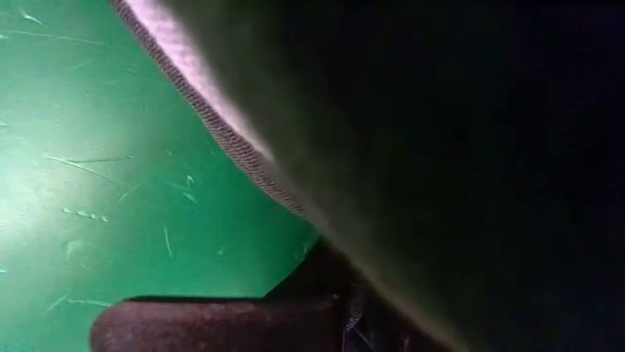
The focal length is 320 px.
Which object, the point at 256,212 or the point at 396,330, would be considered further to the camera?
the point at 256,212

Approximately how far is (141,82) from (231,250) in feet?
0.23

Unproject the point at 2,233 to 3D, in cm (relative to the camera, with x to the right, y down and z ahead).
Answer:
(-8.8, 1.5, 8.9)

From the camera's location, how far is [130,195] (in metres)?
0.11

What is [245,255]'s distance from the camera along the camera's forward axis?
4.89 inches

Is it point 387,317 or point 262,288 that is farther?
point 262,288

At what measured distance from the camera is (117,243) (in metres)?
0.10

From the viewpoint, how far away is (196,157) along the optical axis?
118 millimetres

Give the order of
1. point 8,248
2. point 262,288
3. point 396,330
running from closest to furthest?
point 396,330, point 8,248, point 262,288

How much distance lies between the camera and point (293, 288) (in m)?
0.06

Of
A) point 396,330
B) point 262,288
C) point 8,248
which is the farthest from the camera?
point 262,288

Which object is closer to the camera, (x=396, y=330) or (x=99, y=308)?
(x=396, y=330)

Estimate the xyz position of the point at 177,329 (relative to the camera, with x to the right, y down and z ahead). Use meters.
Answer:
(-0.016, 0.017, 0.036)

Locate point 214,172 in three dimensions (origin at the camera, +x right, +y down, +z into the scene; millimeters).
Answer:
(-38, -3, 121)

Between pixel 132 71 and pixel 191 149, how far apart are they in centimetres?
3.2

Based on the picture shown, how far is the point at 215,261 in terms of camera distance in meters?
0.12

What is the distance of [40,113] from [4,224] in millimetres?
34

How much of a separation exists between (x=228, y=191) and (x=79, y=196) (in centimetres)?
4.7

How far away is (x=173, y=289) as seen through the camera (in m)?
0.11

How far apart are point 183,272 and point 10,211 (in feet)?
0.17

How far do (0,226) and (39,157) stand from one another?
21 mm

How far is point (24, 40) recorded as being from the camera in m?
0.09

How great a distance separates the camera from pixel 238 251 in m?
0.12
